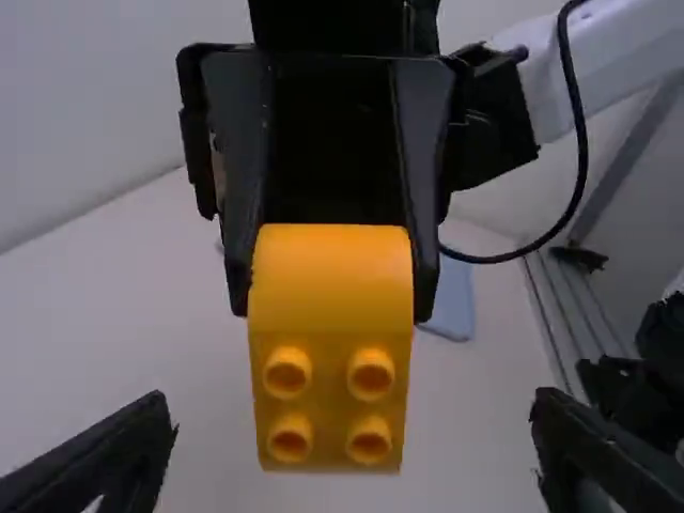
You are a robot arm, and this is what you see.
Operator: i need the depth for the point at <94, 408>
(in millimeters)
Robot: 342 millimeters.
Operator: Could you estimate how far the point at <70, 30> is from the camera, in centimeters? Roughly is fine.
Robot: 48 centimeters.
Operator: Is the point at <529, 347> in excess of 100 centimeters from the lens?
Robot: No.
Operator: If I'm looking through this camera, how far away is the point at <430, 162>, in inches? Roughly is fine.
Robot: 4 inches.
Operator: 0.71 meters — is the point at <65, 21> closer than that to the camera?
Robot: Yes.
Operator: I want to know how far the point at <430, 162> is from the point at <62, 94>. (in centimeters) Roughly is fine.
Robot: 57 centimeters.
